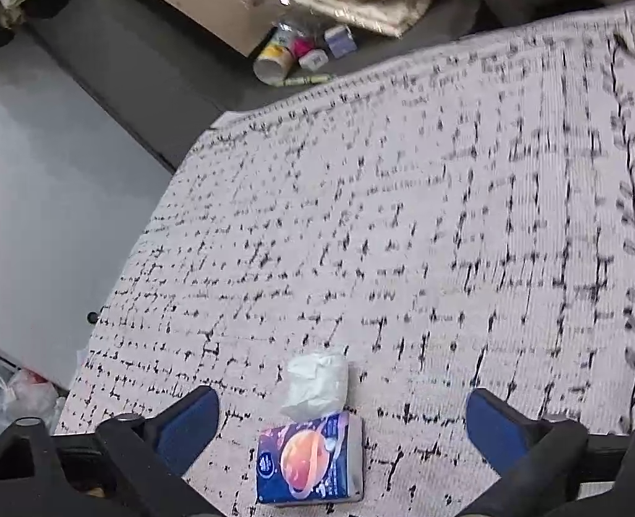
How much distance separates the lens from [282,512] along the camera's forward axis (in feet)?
0.87

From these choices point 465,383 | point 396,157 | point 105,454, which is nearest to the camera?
point 105,454

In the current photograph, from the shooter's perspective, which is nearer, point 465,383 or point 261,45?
point 465,383

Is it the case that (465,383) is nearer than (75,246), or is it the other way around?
(465,383)

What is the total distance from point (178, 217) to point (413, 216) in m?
0.36

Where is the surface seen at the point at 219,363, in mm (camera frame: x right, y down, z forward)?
(-85, 89, 384)

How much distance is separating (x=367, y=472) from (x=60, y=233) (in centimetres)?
145.8

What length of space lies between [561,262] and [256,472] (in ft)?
0.74

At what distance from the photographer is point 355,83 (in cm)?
52.4

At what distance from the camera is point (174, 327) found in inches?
17.97

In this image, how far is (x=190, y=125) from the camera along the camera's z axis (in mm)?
1497

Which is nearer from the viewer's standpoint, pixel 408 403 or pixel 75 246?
pixel 408 403

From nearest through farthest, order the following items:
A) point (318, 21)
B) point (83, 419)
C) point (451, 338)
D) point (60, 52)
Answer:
point (451, 338) → point (83, 419) → point (318, 21) → point (60, 52)

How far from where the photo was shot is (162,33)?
2.380ft

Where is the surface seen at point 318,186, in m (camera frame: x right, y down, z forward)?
(0.000, -0.071, 0.452)

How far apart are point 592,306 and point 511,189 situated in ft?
0.36

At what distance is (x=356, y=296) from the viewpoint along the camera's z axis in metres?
0.34

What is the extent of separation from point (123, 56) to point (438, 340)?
1412mm

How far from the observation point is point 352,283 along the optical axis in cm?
34.7

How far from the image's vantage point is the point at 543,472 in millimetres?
66

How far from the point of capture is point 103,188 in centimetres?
151.9

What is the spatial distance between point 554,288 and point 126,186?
1.62 m

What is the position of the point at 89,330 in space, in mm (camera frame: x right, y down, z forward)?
(-784, 236, 1436)
